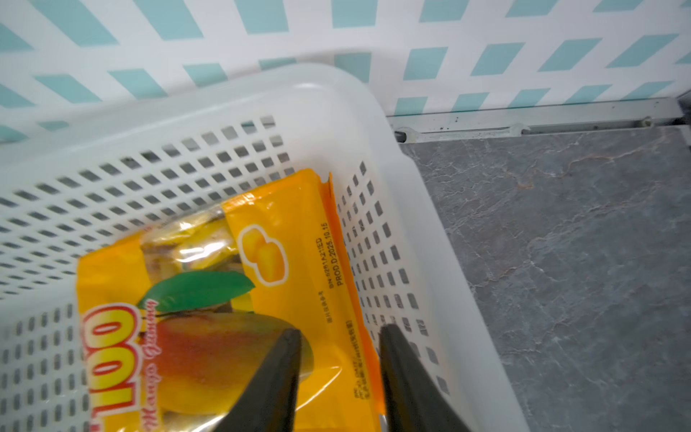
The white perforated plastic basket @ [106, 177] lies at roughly 5 in from the camera.
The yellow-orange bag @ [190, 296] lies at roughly 5 in from the camera.
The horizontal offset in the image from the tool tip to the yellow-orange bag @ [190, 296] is 3 in to the left.
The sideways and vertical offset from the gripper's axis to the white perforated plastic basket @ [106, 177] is 5 in to the left and 2 in up.
